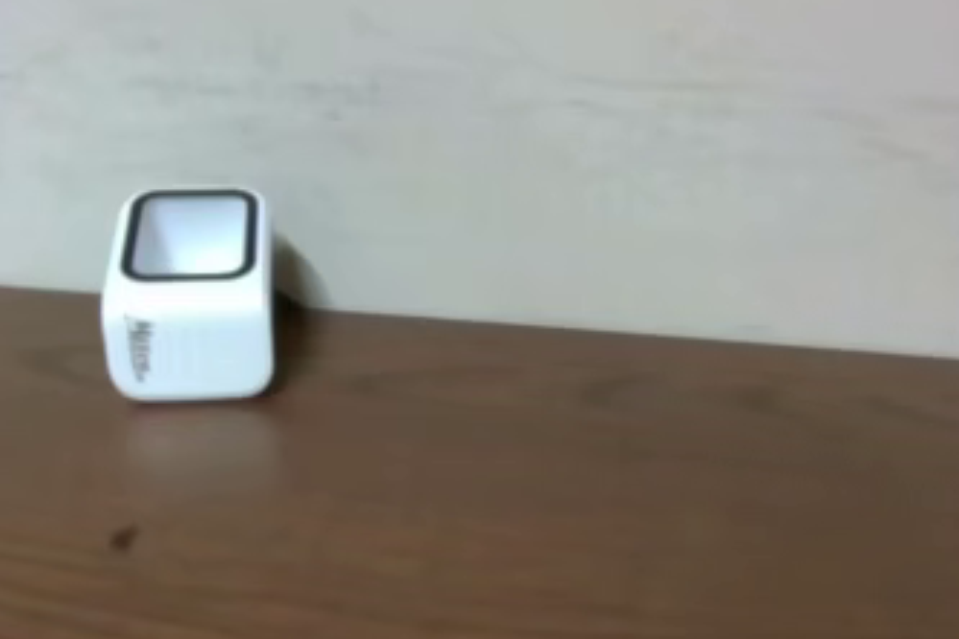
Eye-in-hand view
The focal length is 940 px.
If the white barcode scanner were pushed sideways toward the image's middle, would it go left or right?

Right

If someone blew on the white barcode scanner from the side facing away from the middle of the photo, which way would it drift in the image, right or left?

Right

